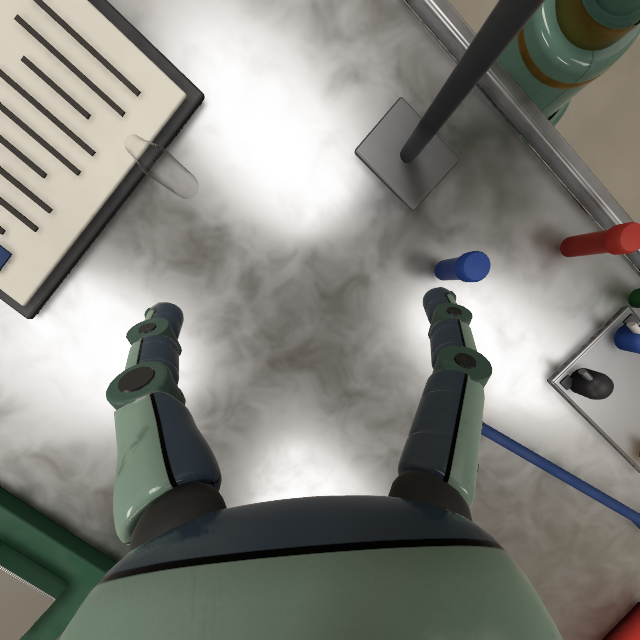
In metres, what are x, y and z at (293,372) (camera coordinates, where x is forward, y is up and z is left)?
(0.326, -0.069, 0.035)

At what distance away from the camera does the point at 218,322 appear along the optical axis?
0.31 metres

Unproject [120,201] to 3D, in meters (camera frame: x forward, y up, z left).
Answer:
(0.285, 0.137, 0.231)

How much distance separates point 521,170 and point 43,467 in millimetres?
728

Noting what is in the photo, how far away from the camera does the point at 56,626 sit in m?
0.35

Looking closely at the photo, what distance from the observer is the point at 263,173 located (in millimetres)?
291

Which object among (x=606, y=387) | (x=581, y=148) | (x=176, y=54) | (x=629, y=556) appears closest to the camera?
(x=176, y=54)

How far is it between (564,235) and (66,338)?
25.33 inches

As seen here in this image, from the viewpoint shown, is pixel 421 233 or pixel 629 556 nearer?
pixel 421 233

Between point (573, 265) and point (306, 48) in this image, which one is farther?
point (573, 265)

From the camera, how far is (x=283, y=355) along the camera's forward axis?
0.32 meters

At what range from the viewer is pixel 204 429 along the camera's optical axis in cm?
33.3

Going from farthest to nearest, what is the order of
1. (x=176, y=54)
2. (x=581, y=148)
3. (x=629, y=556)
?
(x=581, y=148) > (x=629, y=556) > (x=176, y=54)

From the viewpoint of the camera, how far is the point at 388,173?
11.35 inches

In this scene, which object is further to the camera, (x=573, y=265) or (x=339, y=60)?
(x=573, y=265)

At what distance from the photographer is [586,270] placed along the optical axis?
0.32 metres

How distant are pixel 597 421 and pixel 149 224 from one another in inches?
25.23

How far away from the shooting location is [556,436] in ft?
1.15

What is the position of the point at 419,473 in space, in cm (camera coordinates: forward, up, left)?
(4.1, -2.5, -1.6)

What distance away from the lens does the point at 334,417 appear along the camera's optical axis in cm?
33.6

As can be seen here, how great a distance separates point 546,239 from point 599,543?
47.3 centimetres

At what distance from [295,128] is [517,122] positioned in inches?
10.24

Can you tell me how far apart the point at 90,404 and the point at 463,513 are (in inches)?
17.29
